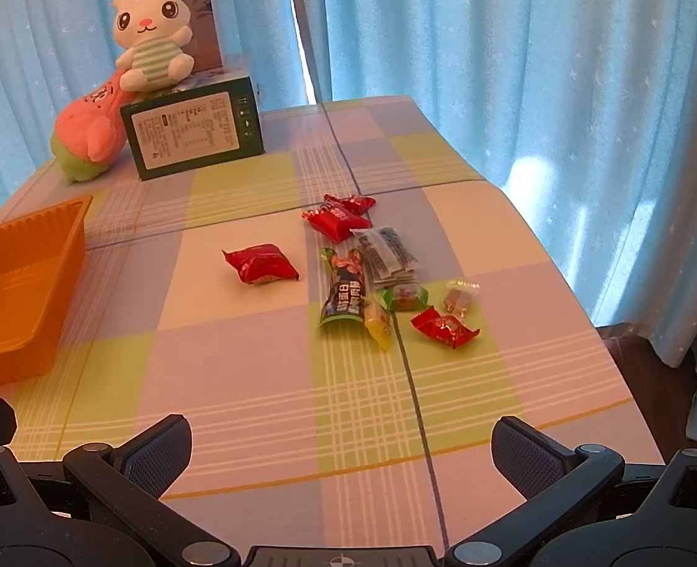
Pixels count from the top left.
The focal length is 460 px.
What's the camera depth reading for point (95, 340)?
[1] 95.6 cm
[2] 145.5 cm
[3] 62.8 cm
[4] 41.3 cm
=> [4]
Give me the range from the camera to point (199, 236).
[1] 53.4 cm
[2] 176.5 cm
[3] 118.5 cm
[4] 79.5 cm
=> [1]
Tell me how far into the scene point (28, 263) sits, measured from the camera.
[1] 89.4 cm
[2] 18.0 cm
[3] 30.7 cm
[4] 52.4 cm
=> [4]
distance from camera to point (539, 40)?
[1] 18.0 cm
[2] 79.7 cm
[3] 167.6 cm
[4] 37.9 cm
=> [2]
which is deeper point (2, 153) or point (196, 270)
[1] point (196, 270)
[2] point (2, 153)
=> [2]
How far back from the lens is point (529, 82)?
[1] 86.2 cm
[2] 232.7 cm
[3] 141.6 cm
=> [1]
